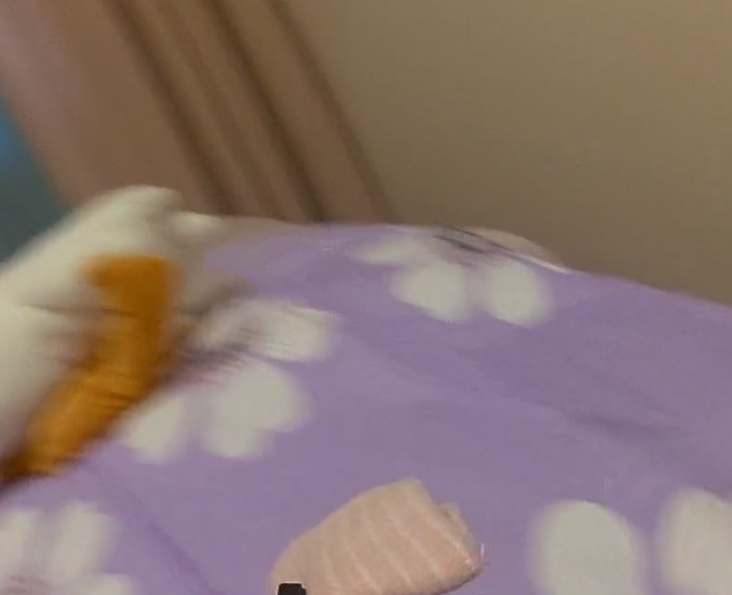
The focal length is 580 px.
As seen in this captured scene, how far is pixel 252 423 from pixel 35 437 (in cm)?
23.4

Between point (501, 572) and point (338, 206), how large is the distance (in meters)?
1.21

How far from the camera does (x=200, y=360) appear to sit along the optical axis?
21.26 inches

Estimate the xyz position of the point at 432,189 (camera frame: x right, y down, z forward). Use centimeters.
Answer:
(15.1, -25.0, 130.7)

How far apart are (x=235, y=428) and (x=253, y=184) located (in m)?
0.94

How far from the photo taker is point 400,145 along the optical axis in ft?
4.30

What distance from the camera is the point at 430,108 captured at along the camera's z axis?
119.6 centimetres

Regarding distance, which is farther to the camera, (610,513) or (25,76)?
(25,76)

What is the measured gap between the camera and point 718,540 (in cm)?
24.2

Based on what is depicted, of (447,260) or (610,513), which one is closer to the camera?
(610,513)

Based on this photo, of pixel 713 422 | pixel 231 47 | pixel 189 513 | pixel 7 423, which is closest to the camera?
pixel 713 422

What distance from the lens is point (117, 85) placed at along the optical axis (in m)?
1.15

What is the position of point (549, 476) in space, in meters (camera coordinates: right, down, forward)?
(0.117, 0.107, 0.339)

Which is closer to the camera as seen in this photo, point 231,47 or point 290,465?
point 290,465

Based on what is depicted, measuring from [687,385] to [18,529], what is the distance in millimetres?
559

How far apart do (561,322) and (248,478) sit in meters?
0.29

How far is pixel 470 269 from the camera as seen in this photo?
578 millimetres

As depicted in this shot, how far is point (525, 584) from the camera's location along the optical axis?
0.27 m

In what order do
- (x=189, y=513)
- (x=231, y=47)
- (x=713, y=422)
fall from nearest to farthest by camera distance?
(x=713, y=422) → (x=189, y=513) → (x=231, y=47)

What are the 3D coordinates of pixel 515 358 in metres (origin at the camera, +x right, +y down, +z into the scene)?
(0.122, 0.046, 0.461)

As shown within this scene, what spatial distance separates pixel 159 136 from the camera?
1208 mm

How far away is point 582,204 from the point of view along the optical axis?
3.387 ft

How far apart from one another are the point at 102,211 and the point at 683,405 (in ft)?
1.79
